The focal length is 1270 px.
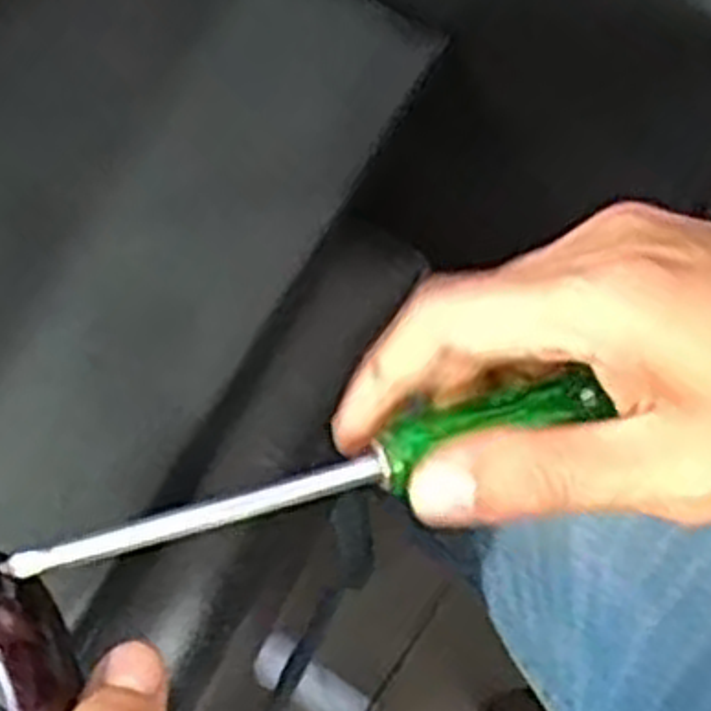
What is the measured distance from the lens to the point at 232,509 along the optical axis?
0.329 meters

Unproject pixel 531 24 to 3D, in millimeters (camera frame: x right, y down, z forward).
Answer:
(78, -147, 573)

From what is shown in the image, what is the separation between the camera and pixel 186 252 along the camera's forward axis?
0.546m

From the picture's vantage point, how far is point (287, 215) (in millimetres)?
551

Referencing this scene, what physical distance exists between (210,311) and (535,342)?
258mm

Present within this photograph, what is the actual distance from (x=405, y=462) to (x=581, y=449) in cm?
4.5

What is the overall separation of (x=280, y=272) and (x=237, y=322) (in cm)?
2.8

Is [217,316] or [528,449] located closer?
[528,449]

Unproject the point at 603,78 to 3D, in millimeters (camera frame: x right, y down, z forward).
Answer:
(109, -123, 573)

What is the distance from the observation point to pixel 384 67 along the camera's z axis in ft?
1.865

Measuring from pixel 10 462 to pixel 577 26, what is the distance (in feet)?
1.019

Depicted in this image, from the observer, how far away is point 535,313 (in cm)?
30.9

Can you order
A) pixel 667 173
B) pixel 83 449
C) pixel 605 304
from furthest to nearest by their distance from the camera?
1. pixel 667 173
2. pixel 83 449
3. pixel 605 304

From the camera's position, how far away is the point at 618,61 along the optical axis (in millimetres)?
562

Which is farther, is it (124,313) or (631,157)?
(631,157)

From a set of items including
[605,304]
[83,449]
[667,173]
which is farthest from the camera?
[667,173]

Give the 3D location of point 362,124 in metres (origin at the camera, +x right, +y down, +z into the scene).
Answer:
(0.003, -0.101, 0.556)

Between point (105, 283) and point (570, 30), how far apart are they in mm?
231

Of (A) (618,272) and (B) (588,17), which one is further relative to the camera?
(B) (588,17)

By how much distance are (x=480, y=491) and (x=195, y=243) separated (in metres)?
0.260

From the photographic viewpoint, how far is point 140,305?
1.776 feet

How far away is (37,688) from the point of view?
30.9 cm

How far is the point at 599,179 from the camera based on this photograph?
0.613 meters
